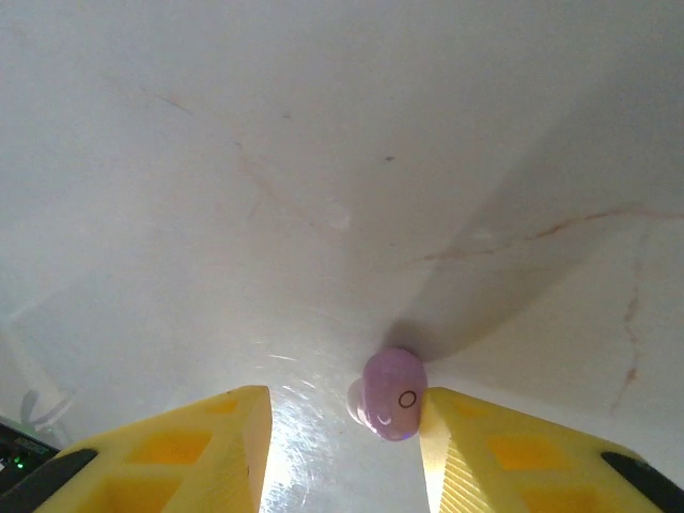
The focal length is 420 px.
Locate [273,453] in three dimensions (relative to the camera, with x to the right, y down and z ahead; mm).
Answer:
(-26, 79, 166)

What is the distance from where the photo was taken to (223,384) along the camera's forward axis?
0.494 feet

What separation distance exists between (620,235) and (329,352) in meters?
0.073

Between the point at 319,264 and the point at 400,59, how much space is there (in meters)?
0.048

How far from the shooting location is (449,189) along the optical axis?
0.239 feet

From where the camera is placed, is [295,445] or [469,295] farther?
[295,445]

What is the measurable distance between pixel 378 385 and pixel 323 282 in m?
0.027

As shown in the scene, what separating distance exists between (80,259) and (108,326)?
0.034 metres

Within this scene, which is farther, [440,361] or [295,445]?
[295,445]

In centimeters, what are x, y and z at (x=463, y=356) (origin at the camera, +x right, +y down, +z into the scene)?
(2.8, 2.3, 9.3)

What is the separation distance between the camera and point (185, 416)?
0.075 meters

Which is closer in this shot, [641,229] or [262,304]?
[641,229]

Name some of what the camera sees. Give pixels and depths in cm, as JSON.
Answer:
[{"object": "loose pink earbud", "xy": [394, 394], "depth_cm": 9.5}, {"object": "table", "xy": [322, 160], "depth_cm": 8.1}]

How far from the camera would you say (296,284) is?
0.340 feet

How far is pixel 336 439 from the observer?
0.456ft

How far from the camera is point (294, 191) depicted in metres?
0.088

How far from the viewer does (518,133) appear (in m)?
0.063

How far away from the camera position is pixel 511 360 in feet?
0.289
